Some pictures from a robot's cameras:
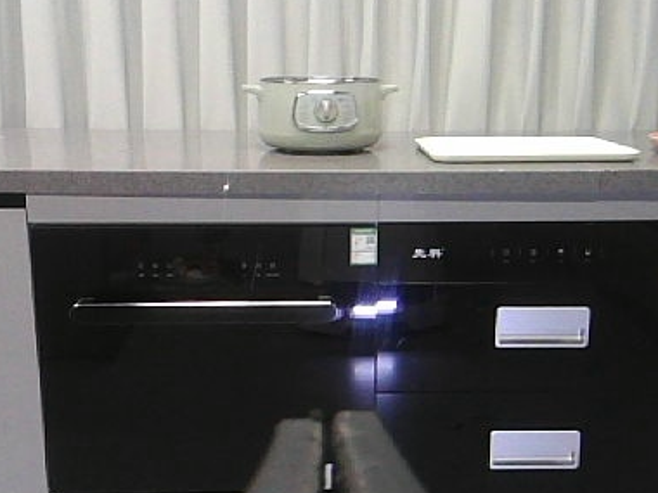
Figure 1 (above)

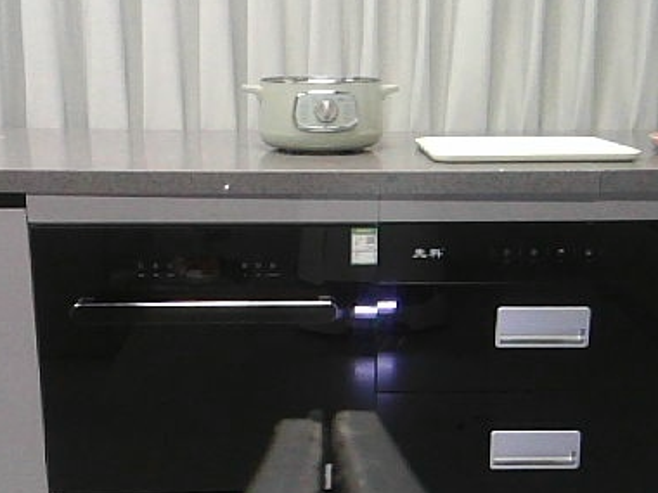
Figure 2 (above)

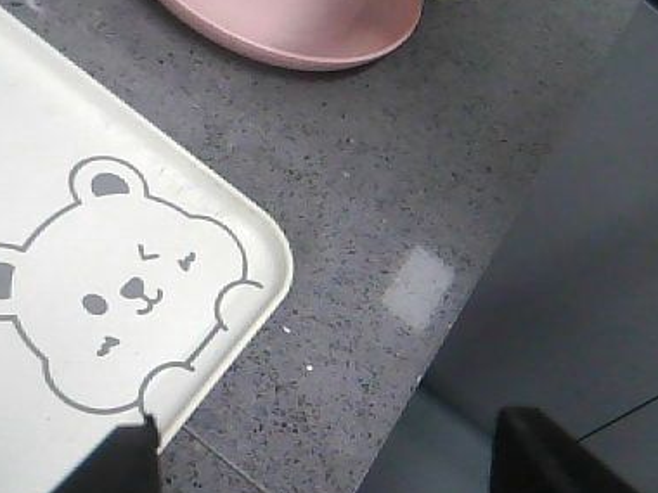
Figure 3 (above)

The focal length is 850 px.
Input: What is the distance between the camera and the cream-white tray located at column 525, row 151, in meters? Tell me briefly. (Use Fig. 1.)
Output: It's roughly 1.62 metres from the lens.
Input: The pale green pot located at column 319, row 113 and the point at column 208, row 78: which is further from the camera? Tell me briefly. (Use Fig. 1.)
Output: The point at column 208, row 78.
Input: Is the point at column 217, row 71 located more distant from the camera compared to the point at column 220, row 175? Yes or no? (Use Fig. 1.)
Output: yes
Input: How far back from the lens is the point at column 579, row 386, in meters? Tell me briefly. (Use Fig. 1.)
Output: About 1.53 metres.
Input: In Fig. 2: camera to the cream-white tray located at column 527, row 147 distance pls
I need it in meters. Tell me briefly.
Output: Close to 1.64 metres.
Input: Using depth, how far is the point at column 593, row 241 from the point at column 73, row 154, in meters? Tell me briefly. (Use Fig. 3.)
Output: I'd say 0.78 metres.
